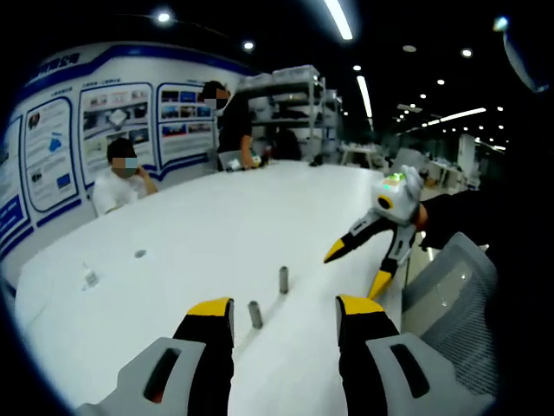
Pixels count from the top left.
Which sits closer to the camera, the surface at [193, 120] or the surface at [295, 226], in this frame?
the surface at [295, 226]

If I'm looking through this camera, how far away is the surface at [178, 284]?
30.8 cm

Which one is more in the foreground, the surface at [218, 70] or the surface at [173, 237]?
the surface at [173, 237]

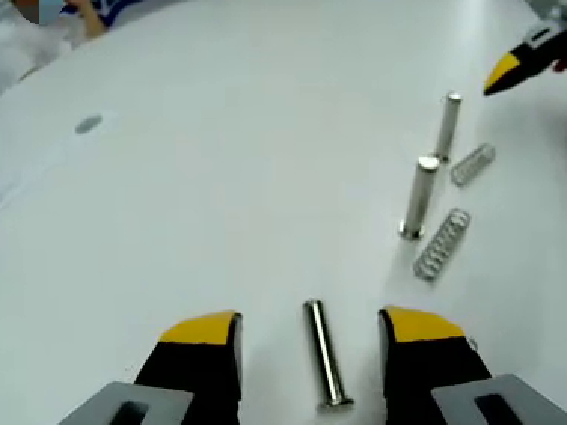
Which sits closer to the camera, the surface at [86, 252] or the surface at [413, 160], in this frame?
the surface at [86, 252]

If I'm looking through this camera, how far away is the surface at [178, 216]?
22.4 cm

